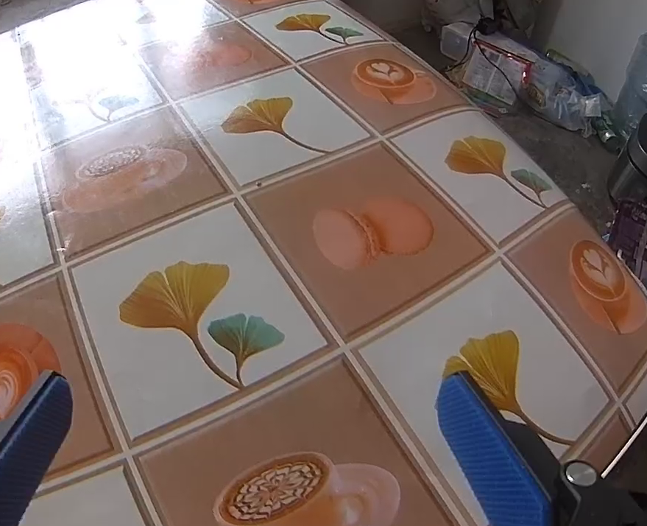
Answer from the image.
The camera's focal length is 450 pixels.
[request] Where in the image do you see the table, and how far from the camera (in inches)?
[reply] <177, 171>, 9.4 inches
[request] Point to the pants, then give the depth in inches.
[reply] This photo doesn't show any pants.
